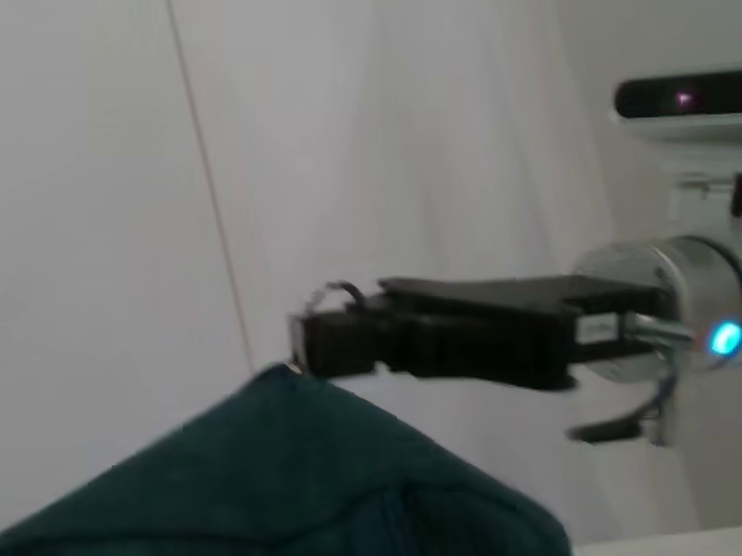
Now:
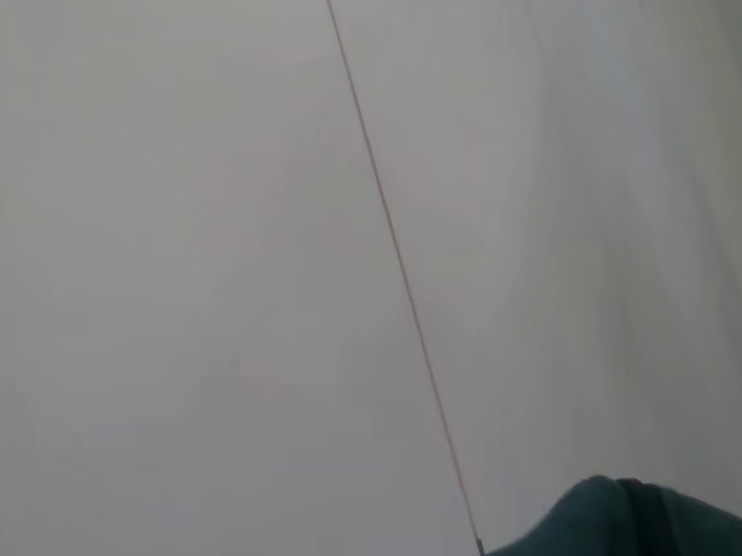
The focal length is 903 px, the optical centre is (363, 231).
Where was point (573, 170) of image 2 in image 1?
[396, 113]
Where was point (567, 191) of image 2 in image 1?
[388, 133]
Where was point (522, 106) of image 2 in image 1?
[348, 45]
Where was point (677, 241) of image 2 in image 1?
[492, 188]
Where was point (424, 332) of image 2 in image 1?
[232, 265]
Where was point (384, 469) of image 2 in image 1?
[181, 401]
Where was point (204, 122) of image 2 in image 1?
out of view
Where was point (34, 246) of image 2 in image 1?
out of view
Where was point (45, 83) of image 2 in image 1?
out of view
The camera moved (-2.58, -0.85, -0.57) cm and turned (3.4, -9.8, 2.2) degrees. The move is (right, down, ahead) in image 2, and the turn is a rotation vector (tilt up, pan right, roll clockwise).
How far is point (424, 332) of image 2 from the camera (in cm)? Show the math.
In image 1: (232, 265)
Lens distortion: small
Corrected for the turn = (232, 265) rotated by (-3.4, 9.8, -2.2) degrees = (390, 320)
Disparity in x = 390 - 424 = -34 px
Pixels from centre = 390 - 363 = 27 px
Depth = (focal length * move right - pixels from centre * move ahead) / disparity = (903 * (-2.58) - 27 * (-0.57)) / (-34) = (-2329.74 - (-15.39)) / (-34) = -2314.35 / (-34) = 68.1 cm
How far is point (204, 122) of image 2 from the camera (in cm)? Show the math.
In image 1: out of view, so can't triangulate
Estimated depth ~ 59.6 cm
